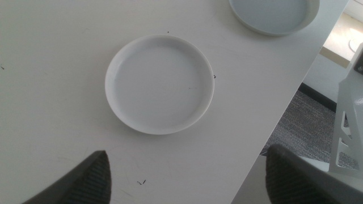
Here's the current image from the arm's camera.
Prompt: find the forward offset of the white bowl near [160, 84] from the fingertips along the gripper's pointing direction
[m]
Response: Around 0.312 metres to go.

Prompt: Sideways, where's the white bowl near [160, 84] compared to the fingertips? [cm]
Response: From here, 3.9 centimetres left.

